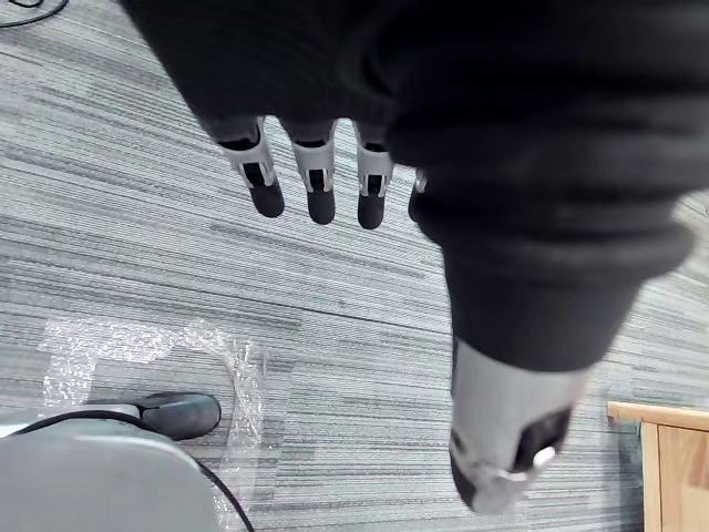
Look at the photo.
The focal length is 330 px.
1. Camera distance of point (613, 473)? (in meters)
0.877 m
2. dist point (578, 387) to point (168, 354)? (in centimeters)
56.4 cm
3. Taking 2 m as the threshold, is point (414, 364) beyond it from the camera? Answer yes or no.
no
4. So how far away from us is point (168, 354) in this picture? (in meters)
0.511 m
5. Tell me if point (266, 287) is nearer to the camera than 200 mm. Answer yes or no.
no
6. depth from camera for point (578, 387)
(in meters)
0.069 m
